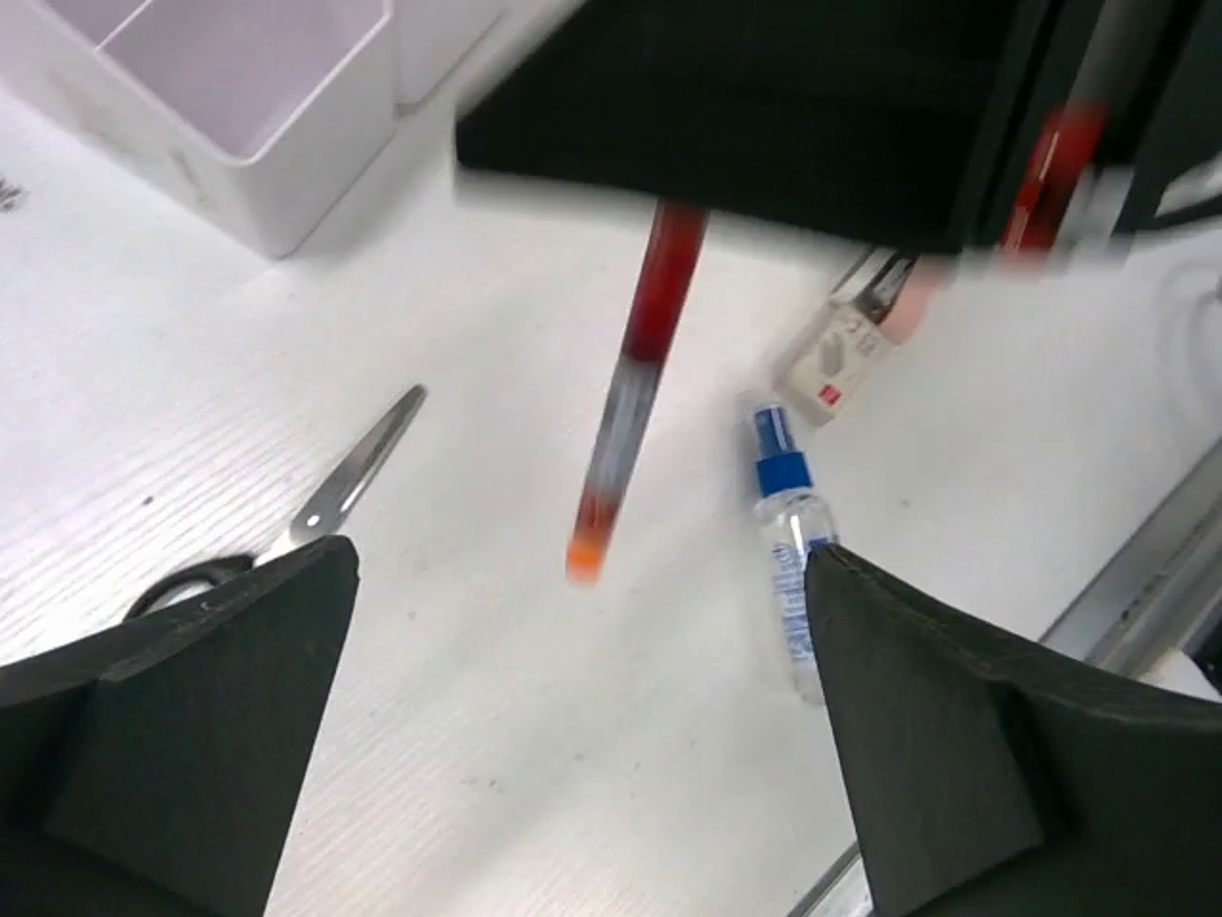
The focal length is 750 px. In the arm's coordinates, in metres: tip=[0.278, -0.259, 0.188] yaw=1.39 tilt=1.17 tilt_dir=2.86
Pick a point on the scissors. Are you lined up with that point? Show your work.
Scissors: pixel (333, 501)
Spot straight below the gripper: (496, 620)
Offset right in the image ~ -0.068 m
Offset up in the image ~ 0.045 m
Image right, in the arm's axes = (cos(yaw), sin(yaw)) = (cos(1.39), sin(1.39)) = (0.180, 0.984)
Image up, in the arm's axes = (-sin(yaw), cos(yaw)) = (-0.984, 0.180)
Move = offset right * image right + offset up * image up = -0.068 * (0.180, 0.984) + 0.045 * (-0.984, 0.180) = (-0.057, -0.059) m
New position = tip + move = (0.278, -0.259) + (-0.057, -0.059) = (0.221, -0.318) m
Distance to move = sqrt((-0.057)**2 + (-0.059)**2) = 0.082 m
Lined up (within 0.02 m)? 0.082 >= 0.02, so no
